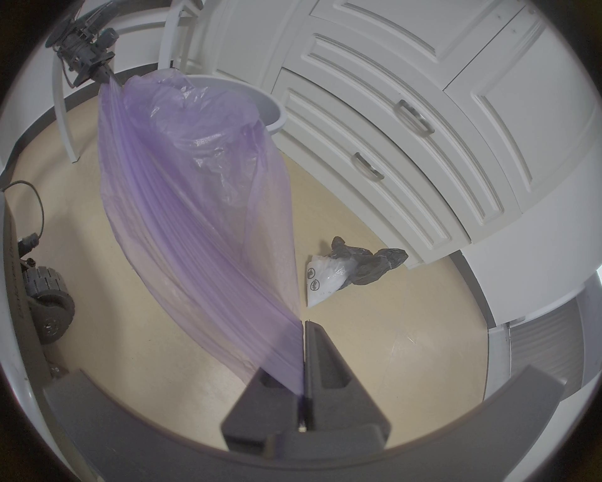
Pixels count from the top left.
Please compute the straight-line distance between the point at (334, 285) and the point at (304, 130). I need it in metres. 0.467 metres
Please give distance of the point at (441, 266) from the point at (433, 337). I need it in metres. 0.505 metres
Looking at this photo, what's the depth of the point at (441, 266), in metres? 0.804 metres
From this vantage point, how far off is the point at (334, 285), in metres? 0.327 metres
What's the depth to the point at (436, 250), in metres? 0.452 metres
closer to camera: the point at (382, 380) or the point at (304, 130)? the point at (382, 380)
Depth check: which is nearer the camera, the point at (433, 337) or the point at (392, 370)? the point at (392, 370)
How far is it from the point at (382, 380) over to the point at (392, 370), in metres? 0.051 metres
